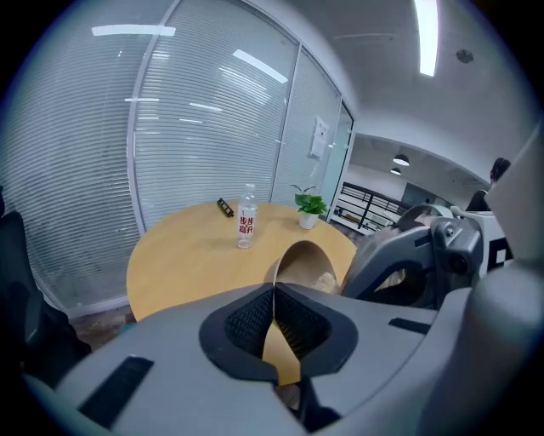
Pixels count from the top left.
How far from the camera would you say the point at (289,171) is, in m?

The camera is 1.263m from the point at (289,171).

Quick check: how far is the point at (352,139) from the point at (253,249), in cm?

It's about 273.0cm.

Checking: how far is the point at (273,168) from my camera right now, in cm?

About 110.6cm.

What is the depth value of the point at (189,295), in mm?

About 251mm.

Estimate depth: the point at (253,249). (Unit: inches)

That's 18.0in.

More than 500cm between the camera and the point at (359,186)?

no

